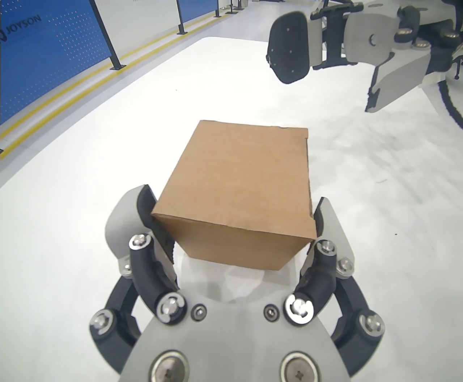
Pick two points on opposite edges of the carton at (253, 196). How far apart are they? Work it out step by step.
Actual size ≈ 7.6 cm
Endpoints: (163, 189), (310, 201)
Size in the image = √((310 - 163)² + (201 - 189)²) = 147 px
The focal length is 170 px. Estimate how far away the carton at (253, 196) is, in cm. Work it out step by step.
Depth = focal length × actual size / size in the image = 170 × 7.6 / 147 = 8.8 cm
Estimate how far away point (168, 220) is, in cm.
8.6
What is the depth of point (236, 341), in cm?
5.1
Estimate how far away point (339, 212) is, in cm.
17.4
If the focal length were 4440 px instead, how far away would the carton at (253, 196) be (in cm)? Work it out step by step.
Depth = focal length × actual size / size in the image = 4440 × 7.6 / 147 = 229.6 cm
